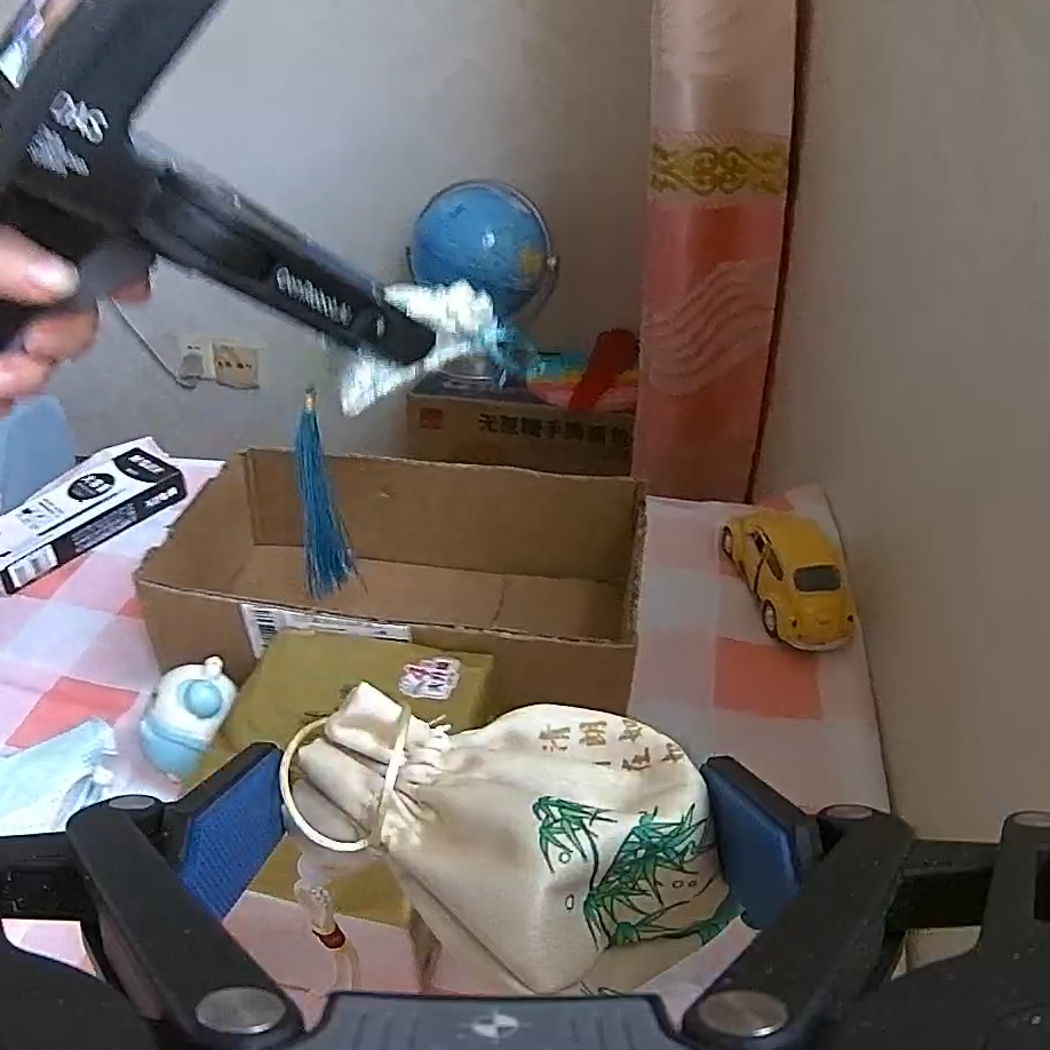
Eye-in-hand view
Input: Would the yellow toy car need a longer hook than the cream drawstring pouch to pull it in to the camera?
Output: yes
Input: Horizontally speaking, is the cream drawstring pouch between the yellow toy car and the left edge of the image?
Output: yes
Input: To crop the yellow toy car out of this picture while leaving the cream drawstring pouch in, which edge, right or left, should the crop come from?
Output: right
